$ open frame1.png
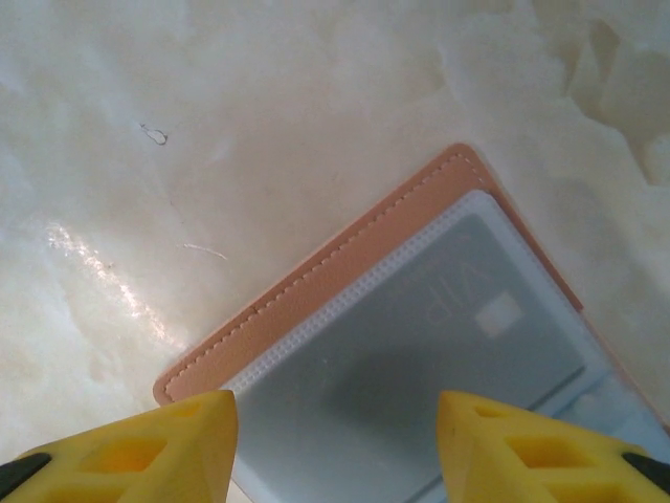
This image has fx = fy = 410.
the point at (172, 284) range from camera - 11.1 cm
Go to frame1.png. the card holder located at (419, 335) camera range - 10.5 cm
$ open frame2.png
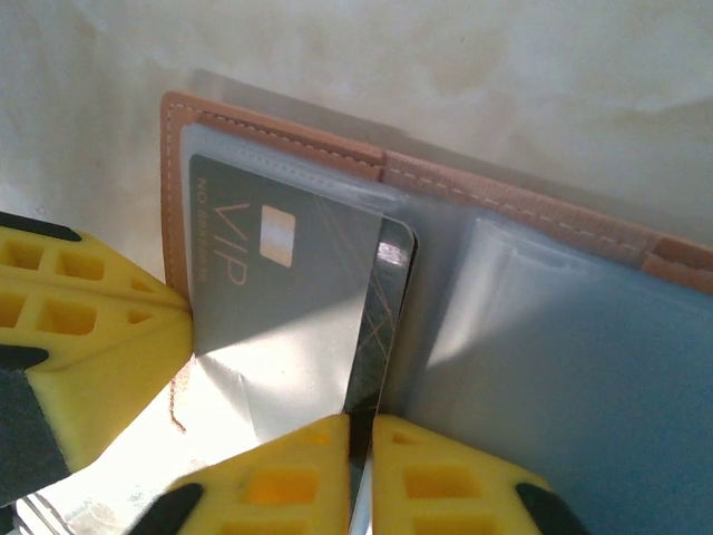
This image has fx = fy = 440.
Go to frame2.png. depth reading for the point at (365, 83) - 8.1 cm
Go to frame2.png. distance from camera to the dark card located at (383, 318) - 8.0 cm
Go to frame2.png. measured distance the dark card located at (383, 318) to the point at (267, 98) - 5.4 cm
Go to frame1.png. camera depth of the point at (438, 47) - 10.7 cm
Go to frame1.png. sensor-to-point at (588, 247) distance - 11.4 cm
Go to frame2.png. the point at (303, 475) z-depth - 7.0 cm
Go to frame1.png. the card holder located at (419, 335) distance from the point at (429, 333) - 0.3 cm
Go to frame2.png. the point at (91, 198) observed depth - 14.3 cm
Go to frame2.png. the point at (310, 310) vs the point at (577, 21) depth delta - 2.7 cm
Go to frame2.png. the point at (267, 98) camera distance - 9.5 cm
